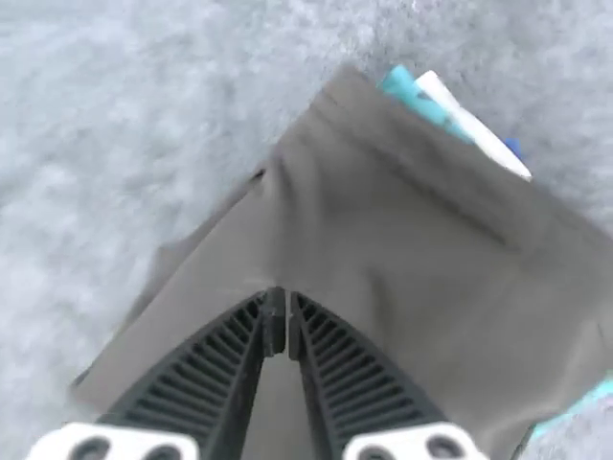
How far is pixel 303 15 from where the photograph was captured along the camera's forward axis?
0.190m

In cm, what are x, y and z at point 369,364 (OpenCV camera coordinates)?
(1.2, 3.1, 9.8)

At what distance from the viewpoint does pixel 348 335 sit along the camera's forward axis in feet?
0.355

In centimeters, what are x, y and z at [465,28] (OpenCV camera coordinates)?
(7.0, -9.5, 20.3)

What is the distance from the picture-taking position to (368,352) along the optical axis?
102mm

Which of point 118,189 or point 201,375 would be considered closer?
point 201,375

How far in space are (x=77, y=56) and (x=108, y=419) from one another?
159 mm

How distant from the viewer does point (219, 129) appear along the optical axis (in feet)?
0.635

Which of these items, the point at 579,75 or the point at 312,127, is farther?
the point at 579,75

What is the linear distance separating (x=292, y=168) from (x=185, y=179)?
49mm

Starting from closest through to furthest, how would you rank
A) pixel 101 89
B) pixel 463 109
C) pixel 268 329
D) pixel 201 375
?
pixel 201 375 → pixel 268 329 → pixel 101 89 → pixel 463 109

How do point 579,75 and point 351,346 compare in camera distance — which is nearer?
point 351,346

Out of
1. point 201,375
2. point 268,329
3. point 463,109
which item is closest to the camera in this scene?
point 201,375

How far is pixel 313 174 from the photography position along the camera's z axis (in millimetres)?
193

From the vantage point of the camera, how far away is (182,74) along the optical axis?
18.7cm

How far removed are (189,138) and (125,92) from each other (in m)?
0.031

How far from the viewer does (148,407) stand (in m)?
0.082

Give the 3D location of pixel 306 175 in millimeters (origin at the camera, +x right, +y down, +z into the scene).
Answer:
(-4, -24, 192)

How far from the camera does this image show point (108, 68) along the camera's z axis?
182mm

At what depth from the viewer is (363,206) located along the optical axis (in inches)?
7.76

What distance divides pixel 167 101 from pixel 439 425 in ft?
0.548

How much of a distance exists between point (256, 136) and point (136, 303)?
0.314 ft
